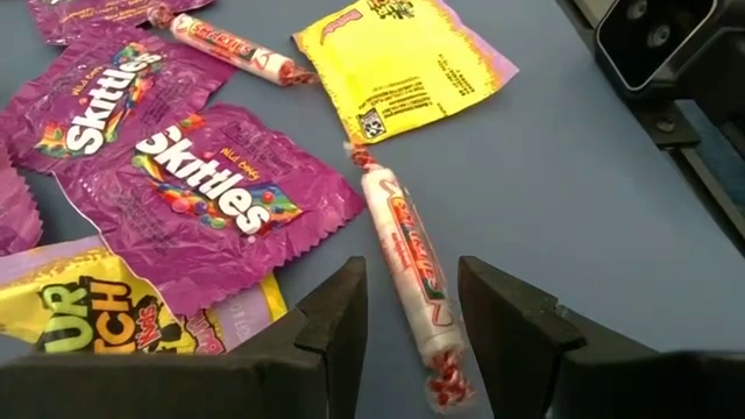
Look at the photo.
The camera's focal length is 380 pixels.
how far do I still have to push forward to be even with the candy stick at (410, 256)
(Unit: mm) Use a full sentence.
For the fingertips to be even with the candy stick at (410, 256), the arm must advance 7 mm.
